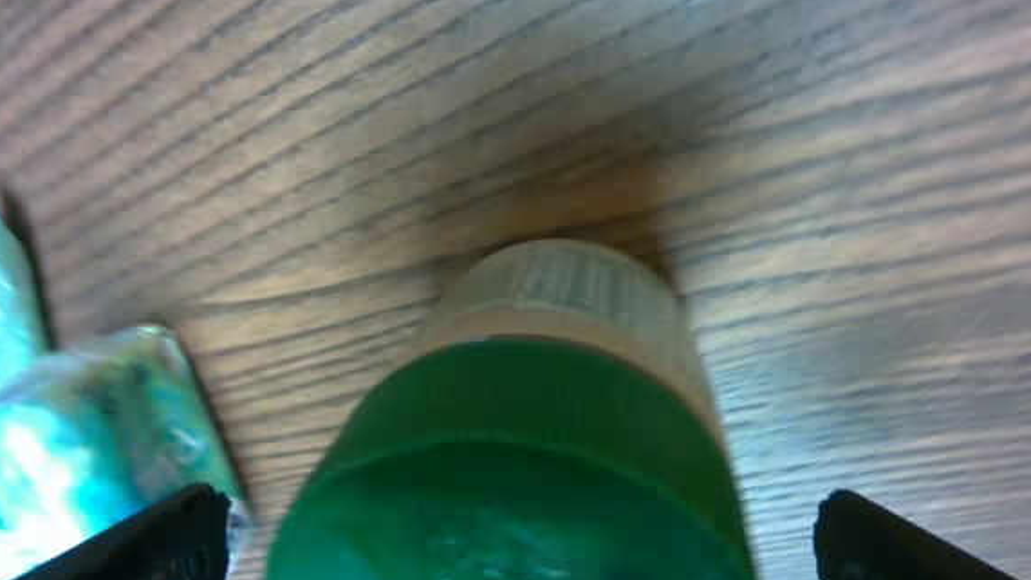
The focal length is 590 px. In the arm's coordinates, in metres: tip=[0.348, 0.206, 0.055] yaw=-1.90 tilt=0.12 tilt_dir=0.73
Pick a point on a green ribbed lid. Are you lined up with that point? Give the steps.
Green ribbed lid: pixel (515, 505)
Going straight down, the gripper lands at: (562, 353)
Offset right in the image ≈ 0.000 m
Offset up in the image ≈ 0.020 m, ignoring height (the point only appears below the landing spot because of the viewpoint)
Image right, in the arm's axes = (cos(yaw), sin(yaw)) = (cos(-1.90), sin(-1.90)) = (-0.323, -0.946)
Image up, in the arm's axes = (-sin(yaw), cos(yaw)) = (0.946, -0.323)
Move = offset right × image right + offset up × image up = 0.000 × (-0.323, -0.946) + 0.020 × (0.946, -0.323) = (0.019, -0.006) m
Goal = tip + move = (0.348, 0.206) + (0.019, -0.006) = (0.367, 0.200) m
Distance to move = √(0.019² + (-0.006)²) = 0.01992 m
Lined up (within 0.02 m)? 0.01992 < 0.02, so yes
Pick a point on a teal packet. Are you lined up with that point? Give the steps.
Teal packet: pixel (91, 438)
Going straight down, the gripper lands at: (562, 353)
Offset right in the image ≈ -0.104 m
Offset up in the image ≈ -0.008 m
Image right, in the arm's axes = (cos(yaw), sin(yaw)) = (cos(-1.90), sin(-1.90)) = (-0.323, -0.946)
Image up, in the arm's axes = (-sin(yaw), cos(yaw)) = (0.946, -0.323)
Move = offset right × image right + offset up × image up = -0.104 × (-0.323, -0.946) + (-0.008) × (0.946, -0.323) = (0.026, 0.101) m
Goal = tip + move = (0.348, 0.206) + (0.026, 0.101) = (0.374, 0.307) m
Distance to move = √(0.026² + 0.101²) = 0.104 m
Lined up (within 0.02 m)? 0.104 ≥ 0.02, so no
